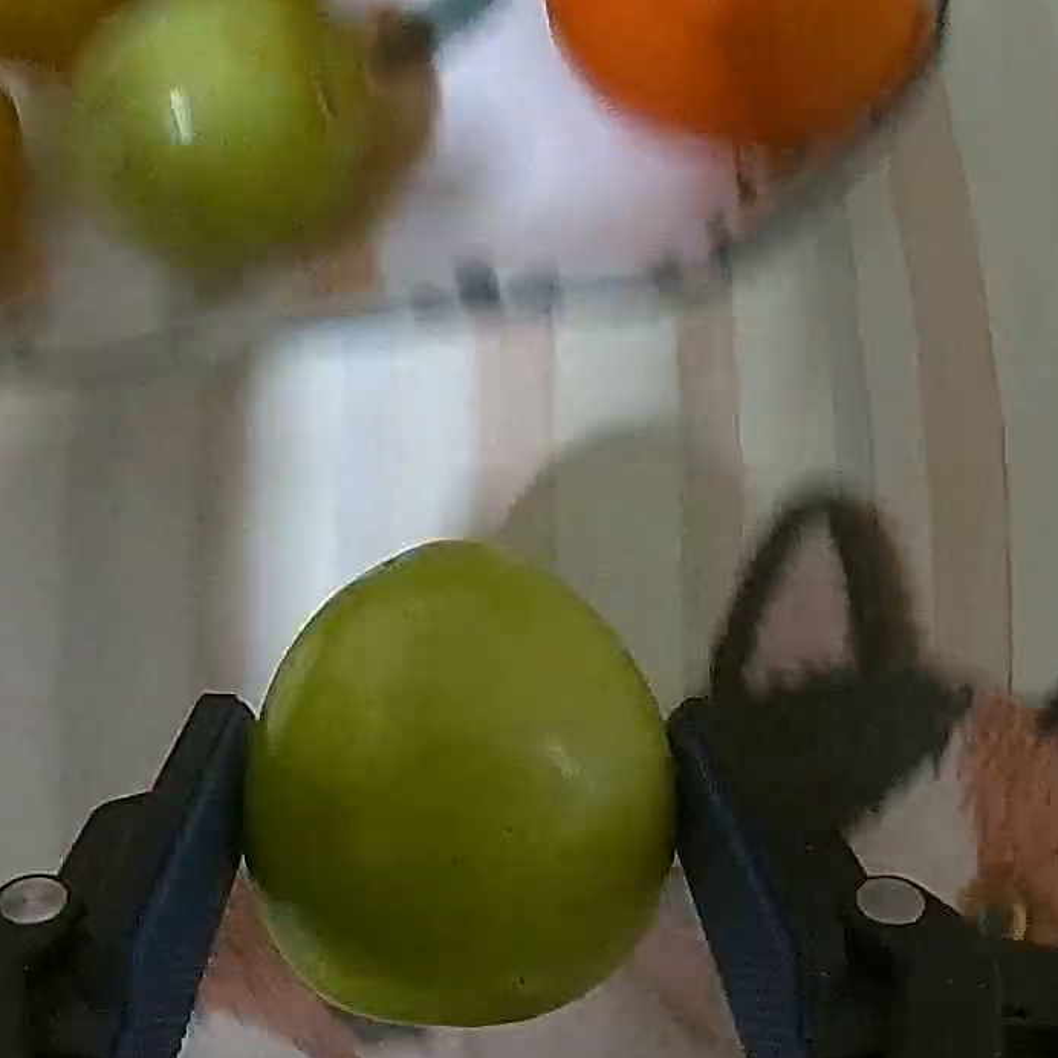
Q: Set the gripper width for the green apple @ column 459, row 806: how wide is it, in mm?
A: Looks like 48 millimeters.
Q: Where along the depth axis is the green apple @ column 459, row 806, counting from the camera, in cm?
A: That's 9.3 centimeters.
